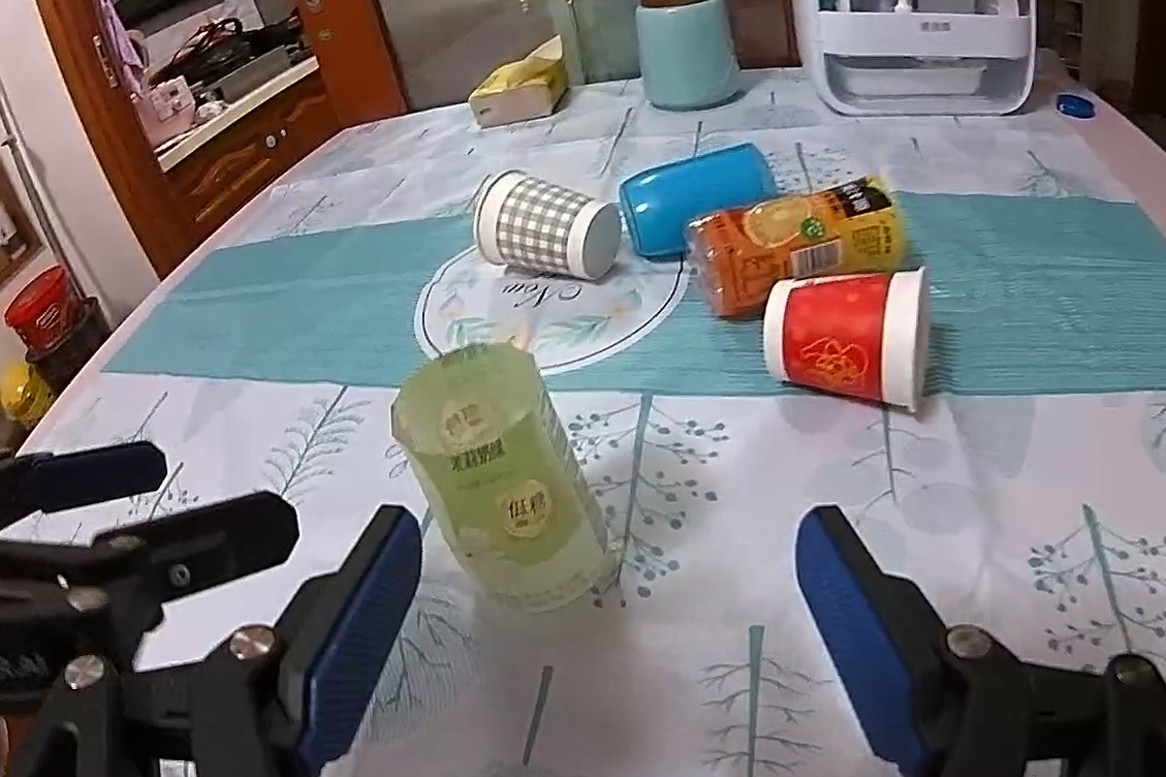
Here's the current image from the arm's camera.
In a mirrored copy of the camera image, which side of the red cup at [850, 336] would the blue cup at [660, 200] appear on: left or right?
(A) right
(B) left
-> A
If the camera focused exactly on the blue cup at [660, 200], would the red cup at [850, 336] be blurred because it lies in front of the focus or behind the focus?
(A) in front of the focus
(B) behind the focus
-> A
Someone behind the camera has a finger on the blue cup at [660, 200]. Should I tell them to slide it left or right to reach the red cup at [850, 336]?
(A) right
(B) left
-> A
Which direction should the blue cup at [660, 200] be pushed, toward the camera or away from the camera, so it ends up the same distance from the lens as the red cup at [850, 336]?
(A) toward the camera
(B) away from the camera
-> A
